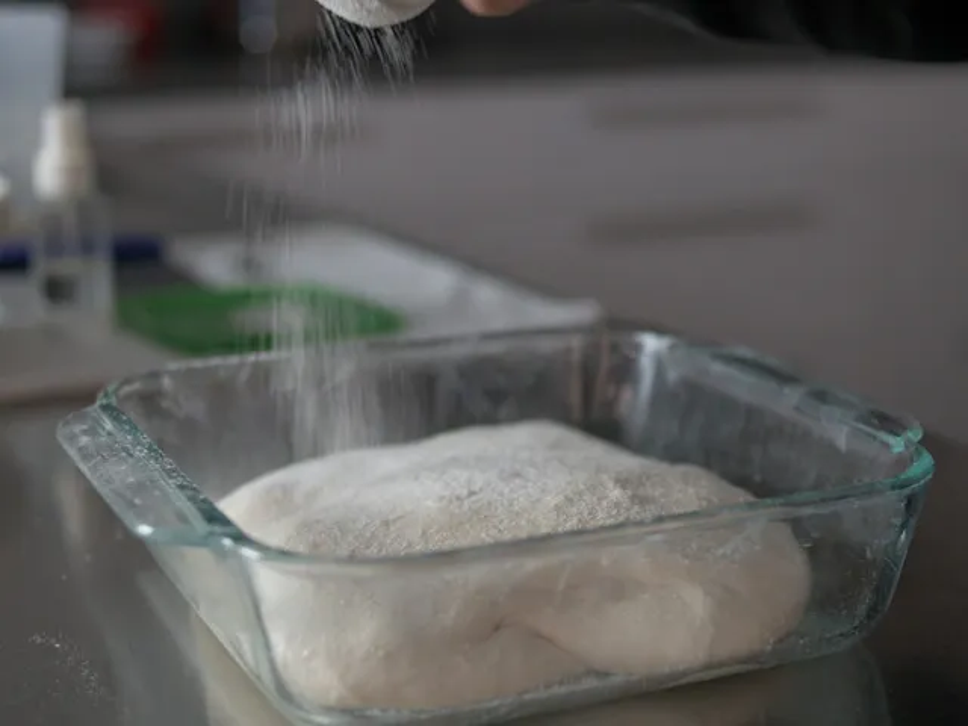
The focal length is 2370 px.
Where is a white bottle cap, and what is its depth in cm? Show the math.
Location: (64, 155)
Endpoints: (61, 198), (67, 102)
Span in the image = sqrt((67 - 61)^2 + (198 - 102)^2) = 96 px
Physical span: about 5.0 cm
Distance = focal length * physical span / span in the image = 2370 * 5.0 / 96 = 123.4 cm
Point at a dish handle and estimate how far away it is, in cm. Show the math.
Location: (139, 478)
Endpoints: (68, 416), (209, 540)
Span in the image = sqrt((209 - 68)^2 + (540 - 416)^2) = 188 px
Physical span: about 5.6 cm
Distance = focal length * physical span / span in the image = 2370 * 5.6 / 188 = 70.6 cm
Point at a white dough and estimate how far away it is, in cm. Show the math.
Location: (507, 595)
Endpoints: (257, 572), (806, 572)
Span in the image = 806 - 257 = 549 px
Physical span: about 16.2 cm
Distance = focal length * physical span / span in the image = 2370 * 16.2 / 549 = 69.9 cm
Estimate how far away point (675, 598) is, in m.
0.700
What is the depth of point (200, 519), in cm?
67.7
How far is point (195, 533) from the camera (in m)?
0.667
